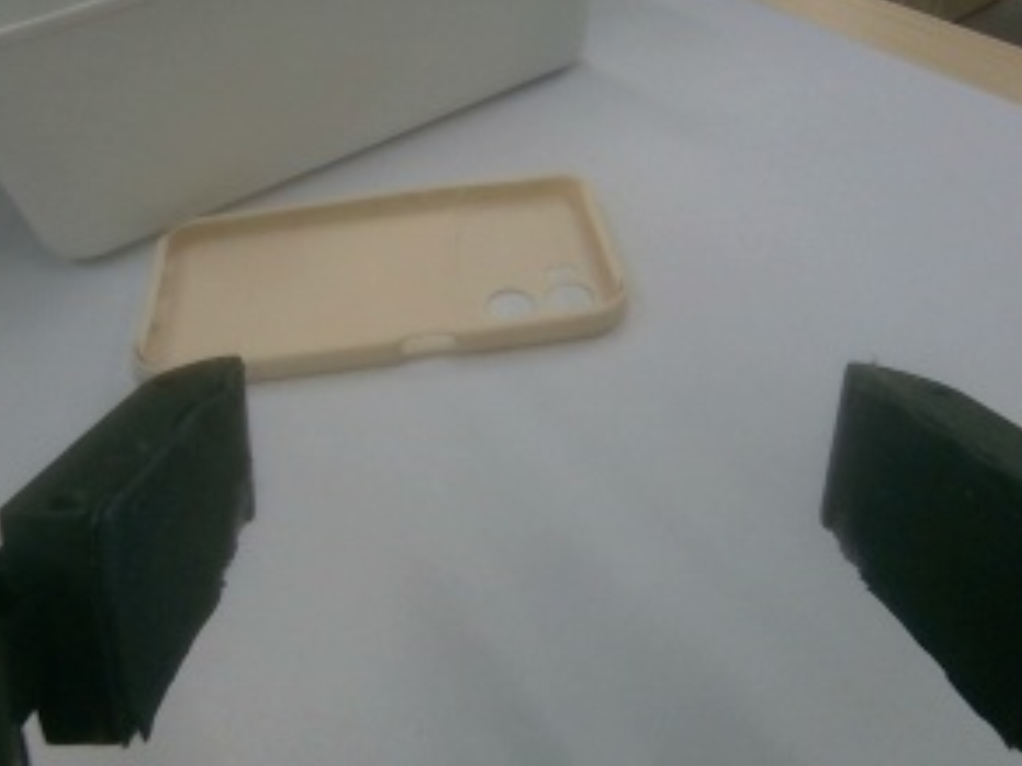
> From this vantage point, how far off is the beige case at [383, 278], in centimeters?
Close to 28.1 centimeters.
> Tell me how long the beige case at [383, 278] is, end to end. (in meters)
About 0.170 meters.
